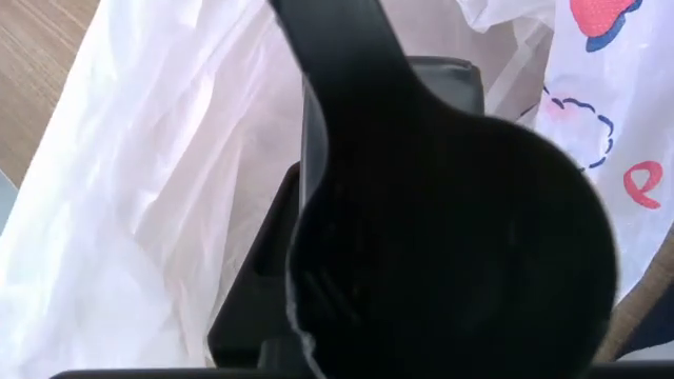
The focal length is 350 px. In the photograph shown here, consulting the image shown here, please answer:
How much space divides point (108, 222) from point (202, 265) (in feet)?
0.199

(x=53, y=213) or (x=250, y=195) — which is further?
(x=250, y=195)

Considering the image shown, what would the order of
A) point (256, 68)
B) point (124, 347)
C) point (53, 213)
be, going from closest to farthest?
point (53, 213), point (124, 347), point (256, 68)

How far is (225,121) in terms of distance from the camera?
18.7 centimetres

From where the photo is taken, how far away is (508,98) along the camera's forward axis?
19.5 centimetres

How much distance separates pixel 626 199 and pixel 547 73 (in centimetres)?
6.0

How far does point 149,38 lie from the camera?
13.5cm

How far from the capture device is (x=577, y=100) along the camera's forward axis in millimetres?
138

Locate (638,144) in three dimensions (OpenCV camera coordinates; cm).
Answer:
(11.1, -1.6, 12.5)

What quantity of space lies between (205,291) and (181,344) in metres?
0.028

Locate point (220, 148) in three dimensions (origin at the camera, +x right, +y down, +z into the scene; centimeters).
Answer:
(-6.4, -2.2, 19.3)

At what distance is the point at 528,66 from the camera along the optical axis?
0.630 ft

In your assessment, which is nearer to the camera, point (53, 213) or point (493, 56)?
point (53, 213)

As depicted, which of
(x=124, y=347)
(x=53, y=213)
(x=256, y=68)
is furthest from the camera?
(x=256, y=68)

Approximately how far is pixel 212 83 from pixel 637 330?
0.230 m

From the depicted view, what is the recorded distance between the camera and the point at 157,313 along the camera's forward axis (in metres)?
0.163

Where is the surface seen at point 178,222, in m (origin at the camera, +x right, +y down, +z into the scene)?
(-0.081, 0.018, 0.177)

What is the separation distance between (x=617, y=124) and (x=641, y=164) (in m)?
0.017

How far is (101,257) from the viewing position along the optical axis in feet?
0.456

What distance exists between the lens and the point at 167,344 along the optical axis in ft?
0.554

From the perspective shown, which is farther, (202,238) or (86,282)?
(202,238)

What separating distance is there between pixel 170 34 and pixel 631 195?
19.0 cm

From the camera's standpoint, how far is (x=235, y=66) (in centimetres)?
17.5
